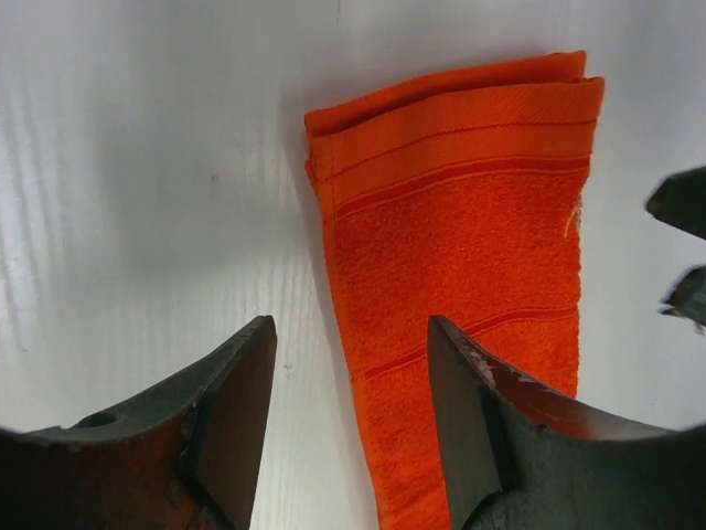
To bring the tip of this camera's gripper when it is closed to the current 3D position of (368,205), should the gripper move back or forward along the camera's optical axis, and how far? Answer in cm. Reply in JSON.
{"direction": "forward", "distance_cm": 2.7}

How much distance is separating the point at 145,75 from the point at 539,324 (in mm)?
196

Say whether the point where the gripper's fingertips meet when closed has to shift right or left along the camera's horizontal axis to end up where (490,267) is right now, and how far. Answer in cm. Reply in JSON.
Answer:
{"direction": "right", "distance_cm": 6.1}

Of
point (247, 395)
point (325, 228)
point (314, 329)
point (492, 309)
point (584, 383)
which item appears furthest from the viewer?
point (584, 383)

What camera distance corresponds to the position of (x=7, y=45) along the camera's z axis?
126 millimetres

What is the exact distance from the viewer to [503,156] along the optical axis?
190 millimetres

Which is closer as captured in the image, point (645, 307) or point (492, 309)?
point (492, 309)

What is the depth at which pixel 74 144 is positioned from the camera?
139 millimetres

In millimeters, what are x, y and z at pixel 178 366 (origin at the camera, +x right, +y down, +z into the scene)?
(-65, 37, 176)

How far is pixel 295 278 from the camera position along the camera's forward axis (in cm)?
18.5

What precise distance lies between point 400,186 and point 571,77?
8.5cm

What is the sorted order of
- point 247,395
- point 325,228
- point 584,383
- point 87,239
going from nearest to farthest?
point 247,395
point 87,239
point 325,228
point 584,383

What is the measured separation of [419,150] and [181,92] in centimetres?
8.4

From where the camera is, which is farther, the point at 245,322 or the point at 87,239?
the point at 245,322

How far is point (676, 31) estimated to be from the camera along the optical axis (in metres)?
0.23

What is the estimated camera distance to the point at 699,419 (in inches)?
15.17

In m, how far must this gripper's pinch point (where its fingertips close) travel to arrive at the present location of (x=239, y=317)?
0.05

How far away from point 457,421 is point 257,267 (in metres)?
0.10

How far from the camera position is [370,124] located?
0.17 meters

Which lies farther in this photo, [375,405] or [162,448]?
[375,405]

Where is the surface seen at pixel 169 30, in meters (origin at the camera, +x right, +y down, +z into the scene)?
(-0.054, -0.069, 0.141)

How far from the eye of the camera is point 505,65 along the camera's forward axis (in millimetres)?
182

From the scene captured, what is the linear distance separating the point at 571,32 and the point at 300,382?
0.626ft

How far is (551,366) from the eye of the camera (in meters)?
0.25

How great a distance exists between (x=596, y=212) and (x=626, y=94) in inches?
2.32

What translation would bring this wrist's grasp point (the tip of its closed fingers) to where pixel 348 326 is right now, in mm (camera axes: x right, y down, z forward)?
(-1, 5, 41)

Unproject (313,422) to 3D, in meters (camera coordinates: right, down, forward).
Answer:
(-0.017, 0.070, 0.212)
